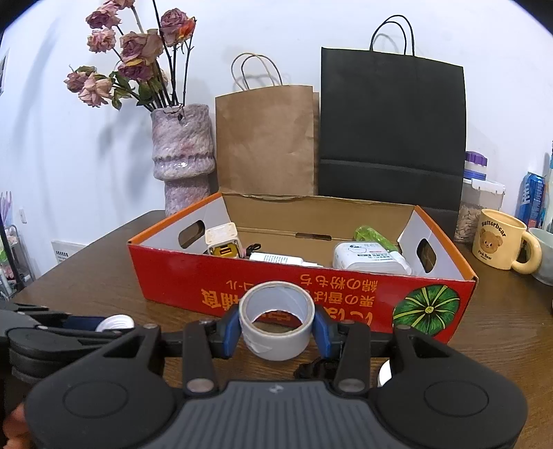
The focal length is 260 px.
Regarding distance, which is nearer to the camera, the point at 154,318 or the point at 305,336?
the point at 305,336

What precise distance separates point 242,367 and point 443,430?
0.177 m

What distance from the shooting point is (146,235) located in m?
0.263

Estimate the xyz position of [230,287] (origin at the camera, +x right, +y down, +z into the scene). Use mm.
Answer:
(-41, 33, 220)

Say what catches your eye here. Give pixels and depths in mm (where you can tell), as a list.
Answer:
- red cardboard box (194, 280): 228 mm
- white packet (366, 257): 260 mm
- mug (499, 243)
- white cube charger (223, 243): 292 mm
- vase (183, 159): 452 mm
- black bag (390, 131): 356 mm

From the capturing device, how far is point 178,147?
0.437 meters

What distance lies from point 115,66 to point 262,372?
835 mm

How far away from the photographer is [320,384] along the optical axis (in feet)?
0.186

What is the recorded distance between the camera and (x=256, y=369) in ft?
0.615

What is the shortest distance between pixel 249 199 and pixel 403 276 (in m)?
0.311

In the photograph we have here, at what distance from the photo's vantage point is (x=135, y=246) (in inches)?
9.20

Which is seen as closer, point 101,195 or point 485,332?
point 485,332

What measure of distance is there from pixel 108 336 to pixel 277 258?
202mm

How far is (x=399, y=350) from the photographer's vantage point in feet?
0.237

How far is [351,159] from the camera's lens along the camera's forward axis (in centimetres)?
39.1

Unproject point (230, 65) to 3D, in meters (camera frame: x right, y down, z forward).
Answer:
(-0.106, -0.410, 0.458)

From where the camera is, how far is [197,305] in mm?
244

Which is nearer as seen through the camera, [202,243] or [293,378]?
[293,378]
